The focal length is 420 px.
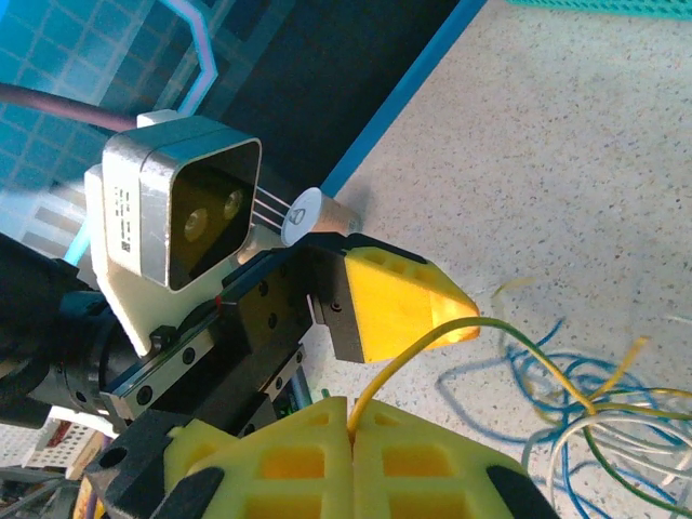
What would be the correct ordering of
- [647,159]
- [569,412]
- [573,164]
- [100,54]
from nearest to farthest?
[569,412] → [647,159] → [573,164] → [100,54]

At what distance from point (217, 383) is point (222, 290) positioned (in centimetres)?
3.6

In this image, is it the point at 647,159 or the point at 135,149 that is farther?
the point at 647,159

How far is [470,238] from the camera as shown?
1.187 feet

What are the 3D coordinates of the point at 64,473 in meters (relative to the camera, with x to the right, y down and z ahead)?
(-0.608, 0.449, 0.899)

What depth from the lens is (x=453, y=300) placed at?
17.3 cm

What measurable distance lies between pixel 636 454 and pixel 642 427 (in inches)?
0.55

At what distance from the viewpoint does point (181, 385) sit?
14.6 centimetres

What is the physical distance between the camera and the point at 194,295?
0.524 feet

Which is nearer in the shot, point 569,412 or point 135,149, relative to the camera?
point 135,149

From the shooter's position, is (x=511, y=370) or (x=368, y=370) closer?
(x=511, y=370)

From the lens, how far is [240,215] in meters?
0.145

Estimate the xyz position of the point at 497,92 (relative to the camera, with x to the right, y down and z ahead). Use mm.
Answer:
(149, -170, 418)

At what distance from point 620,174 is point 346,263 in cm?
21.8

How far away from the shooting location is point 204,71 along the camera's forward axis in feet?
1.737

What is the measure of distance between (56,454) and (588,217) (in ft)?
3.433

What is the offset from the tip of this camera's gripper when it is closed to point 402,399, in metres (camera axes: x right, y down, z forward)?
(0.043, 0.075, 0.248)

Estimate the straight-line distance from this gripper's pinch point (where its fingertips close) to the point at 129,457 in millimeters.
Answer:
53

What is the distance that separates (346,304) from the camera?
196mm

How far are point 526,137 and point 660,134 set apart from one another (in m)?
0.105

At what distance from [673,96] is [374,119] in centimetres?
39.0

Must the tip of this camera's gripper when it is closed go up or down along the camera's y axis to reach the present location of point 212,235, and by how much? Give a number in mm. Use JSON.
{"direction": "up", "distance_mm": 44}

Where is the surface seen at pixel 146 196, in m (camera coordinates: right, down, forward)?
(-0.050, -0.017, 0.106)

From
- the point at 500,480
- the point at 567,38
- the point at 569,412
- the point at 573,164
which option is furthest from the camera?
the point at 567,38

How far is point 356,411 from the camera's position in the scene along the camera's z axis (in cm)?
8.1

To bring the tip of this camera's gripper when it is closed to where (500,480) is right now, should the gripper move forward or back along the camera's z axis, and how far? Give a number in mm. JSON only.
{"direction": "back", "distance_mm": 34}

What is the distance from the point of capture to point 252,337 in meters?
0.162
